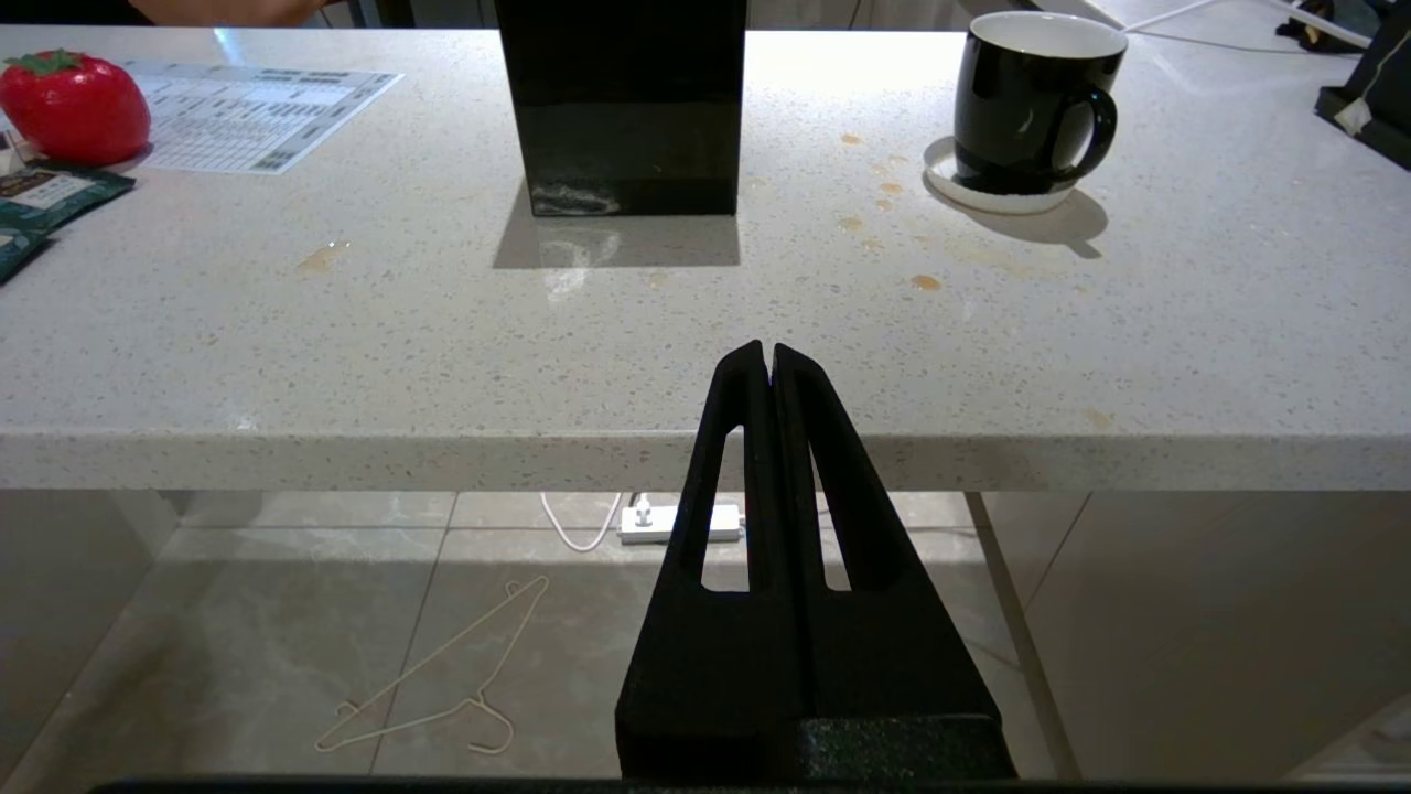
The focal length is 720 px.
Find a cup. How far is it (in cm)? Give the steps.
Location: (1036, 111)
Edges: (957, 95), (1115, 115)
Apparent span = sqrt((1115 - 957)**2 + (115 - 95)**2) = 159 px
Physical span ~ 9.3 cm
Distance from the camera = focal length * physical span / apparent span = 720 * 9.3 / 159 = 42.1 cm
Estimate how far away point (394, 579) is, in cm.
128.1
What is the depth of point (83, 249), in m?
0.439
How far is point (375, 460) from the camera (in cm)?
33.3
